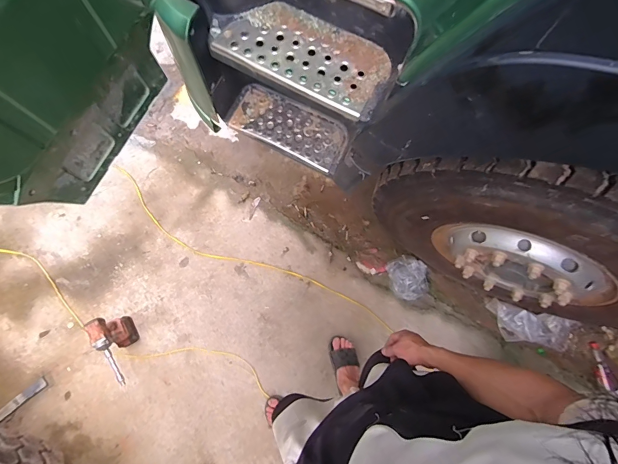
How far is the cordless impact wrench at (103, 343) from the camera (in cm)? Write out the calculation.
Edges: (95, 318), (124, 385)
Real span across the view ≈ 28.7 cm
Apparent span = sqrt((124 - 95)^2 + (385 - 318)^2) = 73 px
Focal length ≈ 350 px
Depth = focal length * real span / apparent span = 350 * 28.7 / 73 = 137.6 cm
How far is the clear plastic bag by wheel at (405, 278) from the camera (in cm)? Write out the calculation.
Edges: (407, 255), (407, 301)
Real span across the view ≈ 22.2 cm
Apparent span = 301 - 255 = 46 px
Depth = focal length * real span / apparent span = 350 * 22.2 / 46 = 168.9 cm
